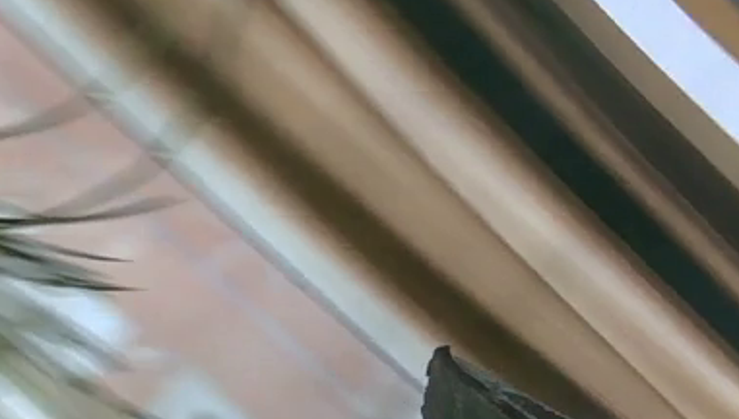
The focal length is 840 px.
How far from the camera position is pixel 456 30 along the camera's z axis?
0.252 meters

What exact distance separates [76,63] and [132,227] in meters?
0.048

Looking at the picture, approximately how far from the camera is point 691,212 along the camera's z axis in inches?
10.65

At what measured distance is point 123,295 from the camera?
22.2 centimetres

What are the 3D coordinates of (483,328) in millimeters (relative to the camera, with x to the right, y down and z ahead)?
(32, 35, 250)

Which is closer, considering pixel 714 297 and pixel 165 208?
pixel 165 208

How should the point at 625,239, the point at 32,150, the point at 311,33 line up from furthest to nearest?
the point at 625,239 > the point at 311,33 > the point at 32,150

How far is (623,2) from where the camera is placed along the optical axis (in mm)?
267

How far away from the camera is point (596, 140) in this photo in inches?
10.34

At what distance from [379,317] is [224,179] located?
0.059 m

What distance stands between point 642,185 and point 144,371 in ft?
0.506

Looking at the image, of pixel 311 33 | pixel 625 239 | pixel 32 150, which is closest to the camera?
pixel 32 150

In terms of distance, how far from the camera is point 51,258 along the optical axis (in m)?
0.217

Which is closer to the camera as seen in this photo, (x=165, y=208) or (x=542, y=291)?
(x=165, y=208)

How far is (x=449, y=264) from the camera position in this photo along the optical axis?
24.8 centimetres

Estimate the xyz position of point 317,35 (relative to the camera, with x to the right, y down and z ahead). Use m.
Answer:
(-0.016, -0.048, 0.240)

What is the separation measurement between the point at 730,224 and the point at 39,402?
0.207 m

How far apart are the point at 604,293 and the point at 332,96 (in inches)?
3.85

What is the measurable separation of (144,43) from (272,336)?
88mm

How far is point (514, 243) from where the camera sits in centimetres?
25.4

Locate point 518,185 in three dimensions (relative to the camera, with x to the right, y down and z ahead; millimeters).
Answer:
(41, -6, 255)

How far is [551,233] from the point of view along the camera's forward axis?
0.844 feet

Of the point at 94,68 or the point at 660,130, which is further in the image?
the point at 660,130
